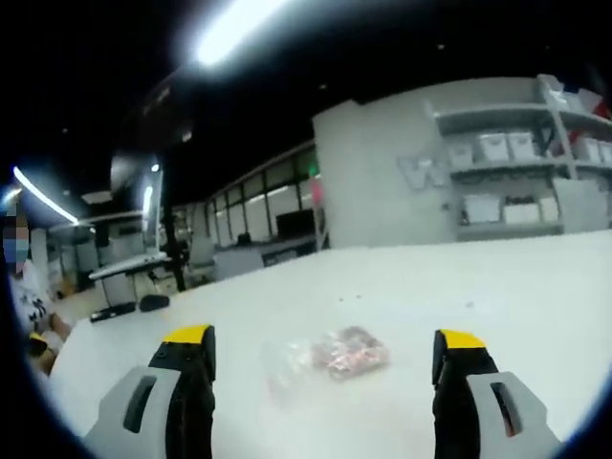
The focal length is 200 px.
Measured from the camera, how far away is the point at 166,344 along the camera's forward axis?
66mm

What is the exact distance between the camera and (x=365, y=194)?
2.58 metres

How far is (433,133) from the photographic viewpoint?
2.05 meters

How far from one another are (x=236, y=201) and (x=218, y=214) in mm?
782

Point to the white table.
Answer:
[497, 287]

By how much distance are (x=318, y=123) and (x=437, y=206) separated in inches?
82.68

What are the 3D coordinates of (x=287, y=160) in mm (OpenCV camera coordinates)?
(-650, -1605, 3919)

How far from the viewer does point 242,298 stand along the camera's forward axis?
0.46 metres

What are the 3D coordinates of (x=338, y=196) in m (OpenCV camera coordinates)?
(0.278, -0.580, 2.772)

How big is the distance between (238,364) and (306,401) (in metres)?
0.10

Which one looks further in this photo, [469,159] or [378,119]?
[378,119]

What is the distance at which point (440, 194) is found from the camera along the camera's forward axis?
2145mm

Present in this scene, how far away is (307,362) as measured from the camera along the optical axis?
0.20m

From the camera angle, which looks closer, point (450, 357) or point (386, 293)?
point (450, 357)

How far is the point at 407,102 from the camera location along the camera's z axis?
7.007ft

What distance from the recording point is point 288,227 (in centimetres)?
321.4

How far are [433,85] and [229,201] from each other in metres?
5.15

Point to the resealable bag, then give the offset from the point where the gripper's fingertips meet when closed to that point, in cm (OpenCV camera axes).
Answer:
(325, 359), offset (-0.4, 7.9, 6.9)

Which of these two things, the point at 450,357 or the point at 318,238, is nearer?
the point at 450,357
